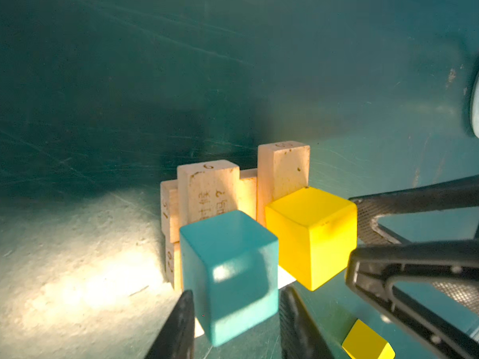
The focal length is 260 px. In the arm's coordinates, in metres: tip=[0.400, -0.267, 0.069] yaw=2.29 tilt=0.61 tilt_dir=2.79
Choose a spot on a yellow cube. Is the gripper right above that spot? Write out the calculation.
Yellow cube: at (309, 218)
Going straight down, the gripper lands at: (234, 302)
Offset right in the image ≈ 0.043 m
Offset up in the image ≈ 0.017 m
Image right, in the arm's axes = (cos(yaw), sin(yaw)) = (cos(2.29), sin(2.29)) = (-0.659, 0.752)
Image up, in the arm's axes = (-sin(yaw), cos(yaw)) = (-0.752, -0.659)
Move = offset right × image right + offset up × image up = 0.043 × (-0.659, 0.752) + 0.017 × (-0.752, -0.659) = (-0.041, 0.021) m
New position = tip + move = (0.400, -0.267) + (-0.041, 0.021) = (0.359, -0.246) m
Length of the move = √((-0.041)² + 0.021²) = 0.046 m
Lined up (within 0.02 m)? 0.046 ≥ 0.02, so no
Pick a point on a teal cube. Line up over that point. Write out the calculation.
Teal cube: at (230, 249)
Going straight down, the gripper lands at: (234, 302)
Offset right in the image ≈ 0.002 m
Offset up in the image ≈ 0.016 m
Image right, in the arm's axes = (cos(yaw), sin(yaw)) = (cos(2.29), sin(2.29)) = (-0.659, 0.752)
Image up, in the arm's axes = (-sin(yaw), cos(yaw)) = (-0.752, -0.659)
Move = offset right × image right + offset up × image up = 0.002 × (-0.659, 0.752) + 0.016 × (-0.752, -0.659) = (-0.013, -0.009) m
New position = tip + move = (0.400, -0.267) + (-0.013, -0.009) = (0.387, -0.276) m
Length of the move = √((-0.013)² + (-0.009)²) = 0.016 m
Already lined up (within 0.02 m)? 0.016 < 0.02, so yes
